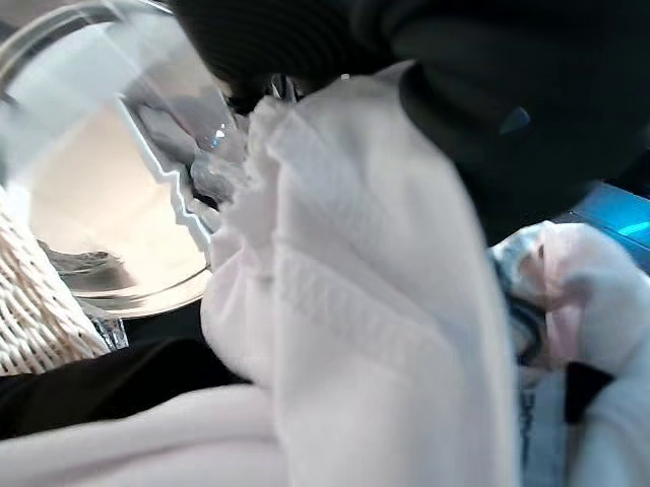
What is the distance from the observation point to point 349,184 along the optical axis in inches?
2.60

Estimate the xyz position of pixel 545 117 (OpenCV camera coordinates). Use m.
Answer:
(0.032, -0.021, 0.047)

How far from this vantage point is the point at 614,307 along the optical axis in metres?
0.108

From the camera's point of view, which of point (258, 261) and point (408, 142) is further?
point (258, 261)

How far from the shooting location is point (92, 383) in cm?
10.2

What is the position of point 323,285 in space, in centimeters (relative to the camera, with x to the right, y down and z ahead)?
(-0.2, 0.5, 6.7)

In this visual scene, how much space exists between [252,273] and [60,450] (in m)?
0.065

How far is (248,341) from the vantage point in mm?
85

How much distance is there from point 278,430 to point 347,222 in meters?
0.048

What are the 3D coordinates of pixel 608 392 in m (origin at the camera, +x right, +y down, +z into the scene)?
(0.074, 0.035, 0.085)

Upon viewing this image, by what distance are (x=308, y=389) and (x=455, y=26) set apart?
0.068 metres

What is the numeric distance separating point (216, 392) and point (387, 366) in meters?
0.048

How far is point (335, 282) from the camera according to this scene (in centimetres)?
6.7

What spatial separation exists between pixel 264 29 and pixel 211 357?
9.9cm

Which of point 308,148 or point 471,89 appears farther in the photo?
point 308,148

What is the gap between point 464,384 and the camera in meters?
0.060

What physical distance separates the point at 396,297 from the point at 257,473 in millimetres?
52

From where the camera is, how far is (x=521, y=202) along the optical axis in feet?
0.202

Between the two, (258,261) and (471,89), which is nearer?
(471,89)

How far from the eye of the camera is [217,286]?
9.5cm

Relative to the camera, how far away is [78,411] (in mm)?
95
